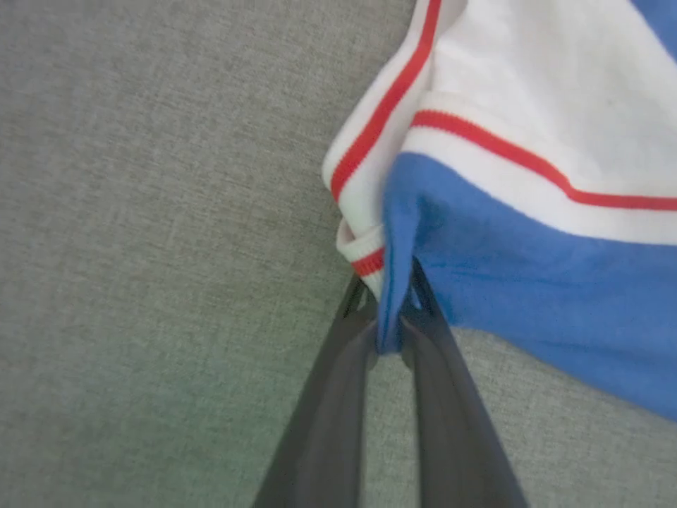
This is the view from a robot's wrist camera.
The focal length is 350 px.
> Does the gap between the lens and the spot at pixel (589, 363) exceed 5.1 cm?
yes
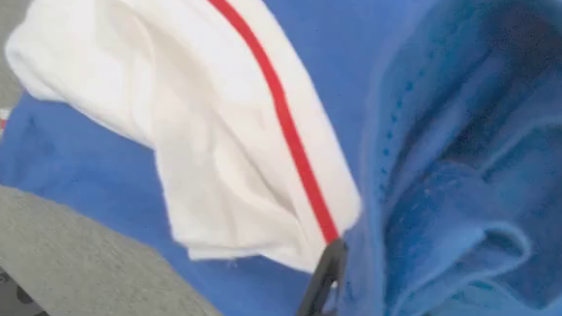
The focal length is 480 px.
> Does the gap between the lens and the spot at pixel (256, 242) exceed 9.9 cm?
yes
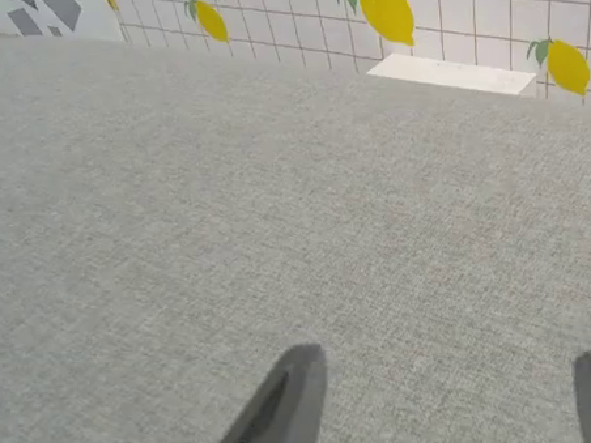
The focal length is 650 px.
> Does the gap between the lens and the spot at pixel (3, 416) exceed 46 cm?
no
